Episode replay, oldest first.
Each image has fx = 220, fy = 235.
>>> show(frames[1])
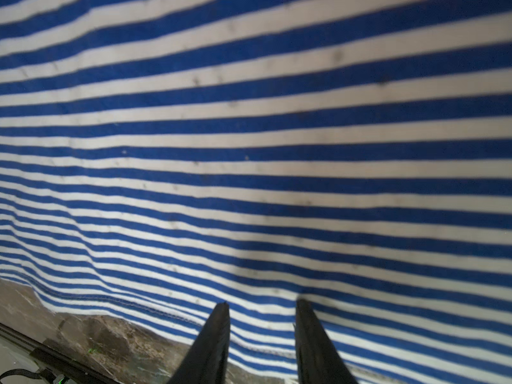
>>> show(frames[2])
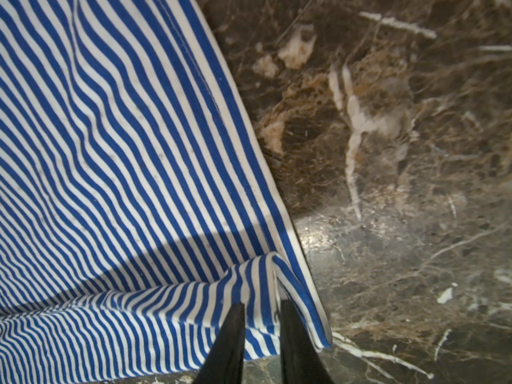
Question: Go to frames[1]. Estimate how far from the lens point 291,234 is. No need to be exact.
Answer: 8cm

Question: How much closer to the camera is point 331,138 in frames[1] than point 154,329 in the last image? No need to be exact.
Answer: 11cm

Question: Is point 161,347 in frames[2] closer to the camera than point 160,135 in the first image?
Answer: nope

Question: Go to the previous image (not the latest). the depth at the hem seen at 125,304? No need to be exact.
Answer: 15cm

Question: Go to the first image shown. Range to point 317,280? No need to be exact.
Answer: 9cm

